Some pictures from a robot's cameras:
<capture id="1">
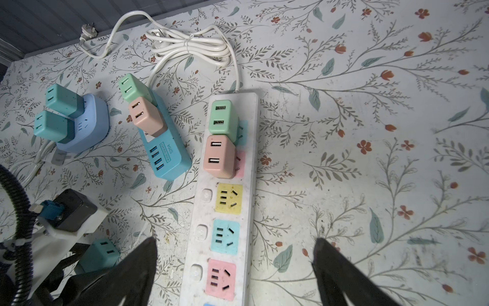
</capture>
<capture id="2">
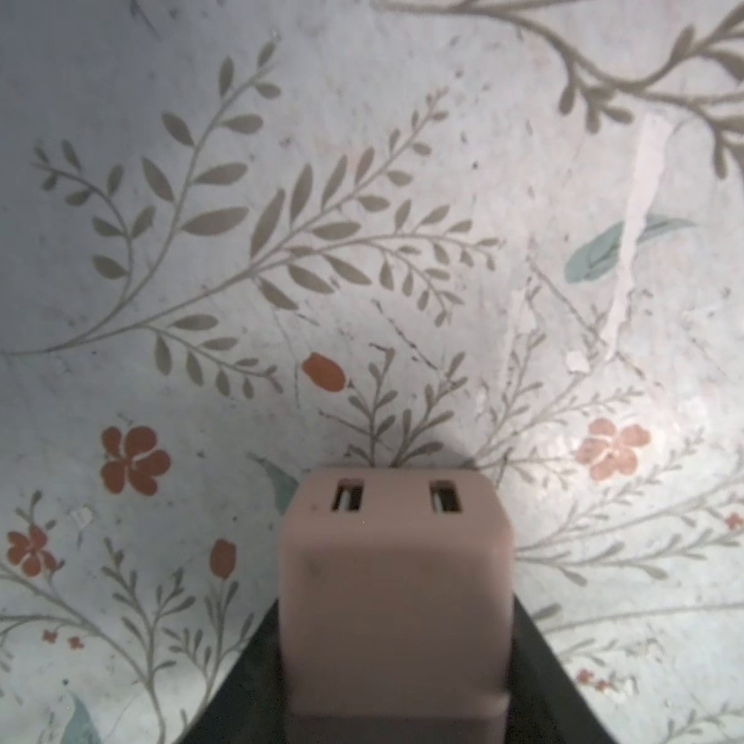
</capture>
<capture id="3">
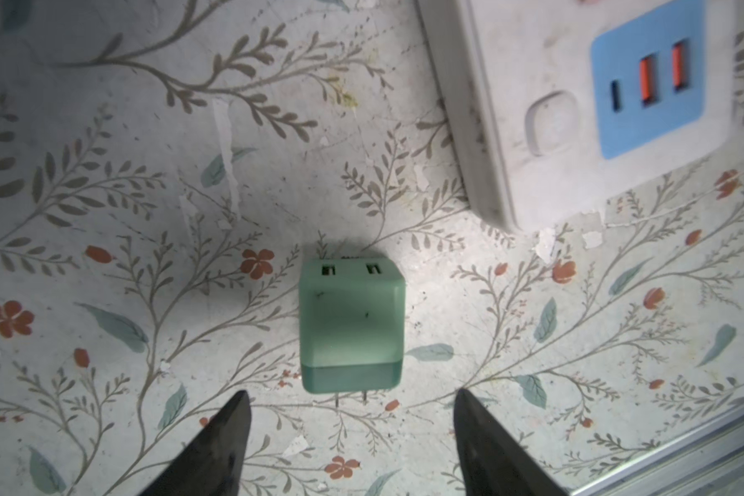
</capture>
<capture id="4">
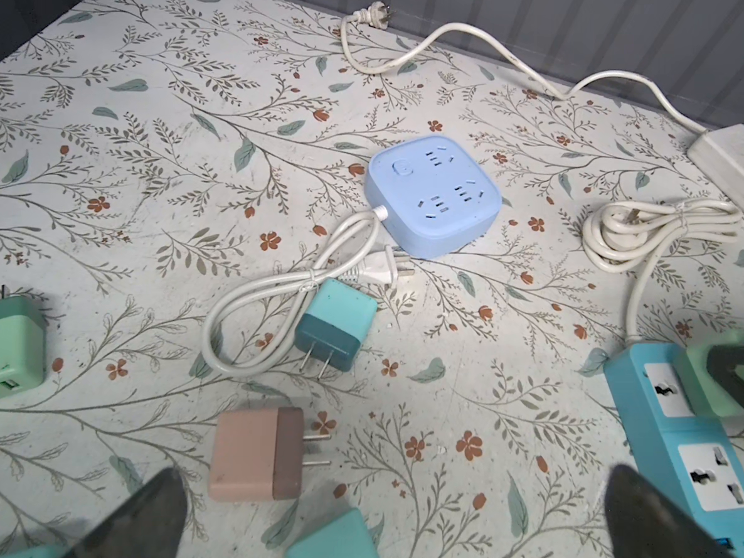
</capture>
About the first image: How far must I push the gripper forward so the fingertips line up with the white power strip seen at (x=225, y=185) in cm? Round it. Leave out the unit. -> 12
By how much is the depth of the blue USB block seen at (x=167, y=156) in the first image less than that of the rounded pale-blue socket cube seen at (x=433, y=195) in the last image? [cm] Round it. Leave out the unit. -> 8
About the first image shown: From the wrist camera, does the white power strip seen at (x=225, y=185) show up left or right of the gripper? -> left
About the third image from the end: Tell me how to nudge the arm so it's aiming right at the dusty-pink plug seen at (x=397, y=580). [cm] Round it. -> right: 0, then up: 3
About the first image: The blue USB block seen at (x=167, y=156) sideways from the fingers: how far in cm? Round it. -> left: 10
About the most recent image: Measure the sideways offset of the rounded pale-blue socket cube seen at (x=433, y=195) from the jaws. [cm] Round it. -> right: 4
